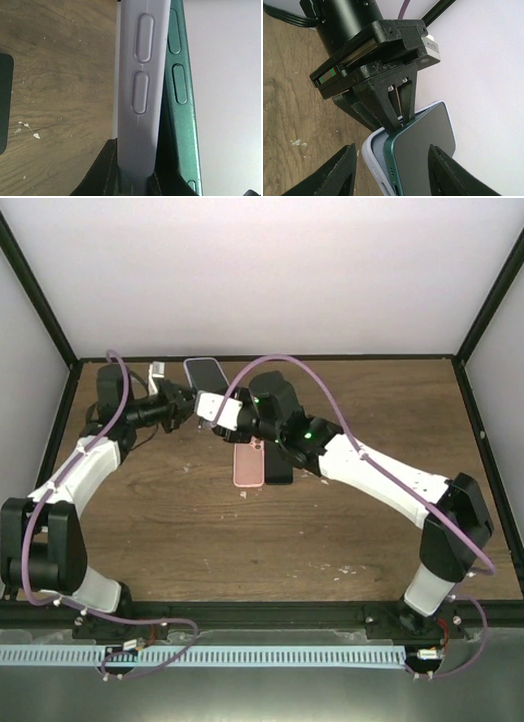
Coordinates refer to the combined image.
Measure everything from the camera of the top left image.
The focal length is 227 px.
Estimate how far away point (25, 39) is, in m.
0.383
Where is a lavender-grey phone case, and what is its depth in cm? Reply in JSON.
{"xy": [142, 43], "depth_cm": 5.7}
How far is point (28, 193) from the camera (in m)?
0.391
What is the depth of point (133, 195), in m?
0.069
